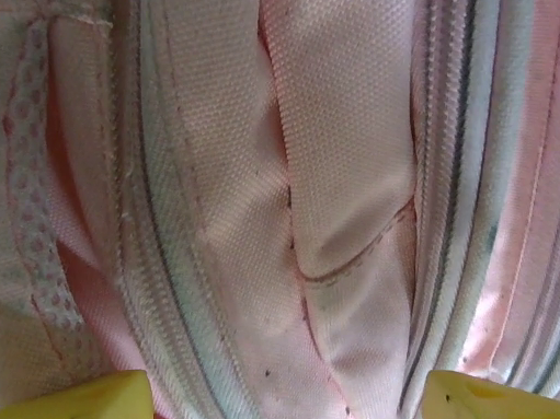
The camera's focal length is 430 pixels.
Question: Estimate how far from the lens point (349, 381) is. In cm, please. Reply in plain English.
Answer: Point (349, 381) sits 11.8 centimeters from the camera.

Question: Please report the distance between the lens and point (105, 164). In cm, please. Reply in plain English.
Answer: From the viewpoint of this photo, point (105, 164) is 8.3 centimeters away.

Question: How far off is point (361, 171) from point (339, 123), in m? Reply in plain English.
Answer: The estimated distance from point (361, 171) to point (339, 123) is 0.012 meters.

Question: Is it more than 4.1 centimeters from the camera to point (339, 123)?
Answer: yes

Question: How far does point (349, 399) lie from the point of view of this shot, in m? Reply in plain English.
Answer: The distance from the camera to point (349, 399) is 0.121 meters.

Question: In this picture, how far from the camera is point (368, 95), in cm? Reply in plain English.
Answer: The depth of point (368, 95) is 9.4 centimeters.

